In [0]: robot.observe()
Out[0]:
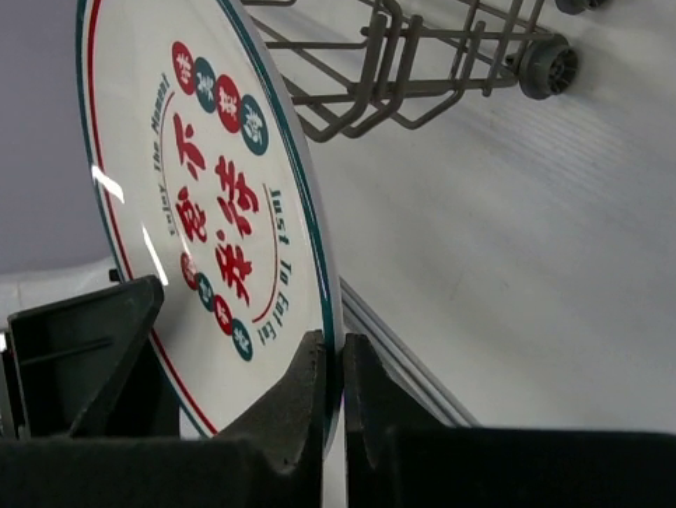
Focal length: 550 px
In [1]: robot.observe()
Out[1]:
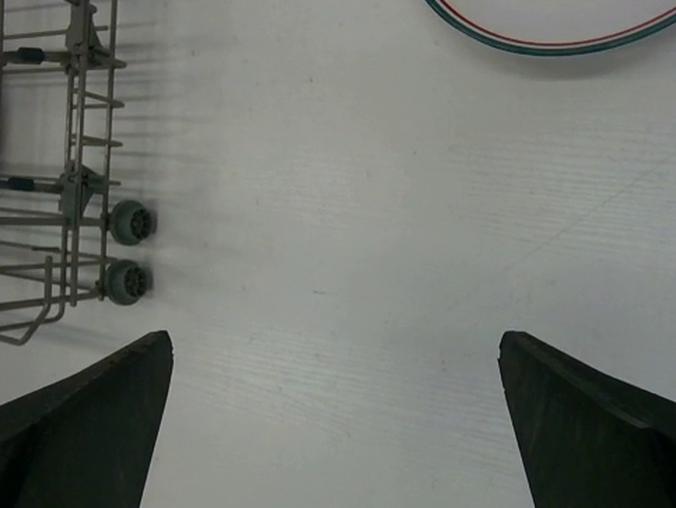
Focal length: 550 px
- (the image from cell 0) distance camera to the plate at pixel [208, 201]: 208 mm.
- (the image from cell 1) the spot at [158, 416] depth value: 140 mm.
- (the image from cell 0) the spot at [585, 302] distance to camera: 333 mm.
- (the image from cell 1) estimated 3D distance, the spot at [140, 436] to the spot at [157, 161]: 347 mm.
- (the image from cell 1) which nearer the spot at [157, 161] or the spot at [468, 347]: The spot at [468, 347].
